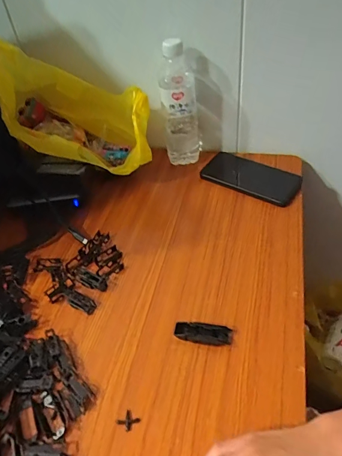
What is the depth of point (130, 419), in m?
0.372
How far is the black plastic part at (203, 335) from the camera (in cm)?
42.9
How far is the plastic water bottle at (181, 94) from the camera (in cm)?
62.8
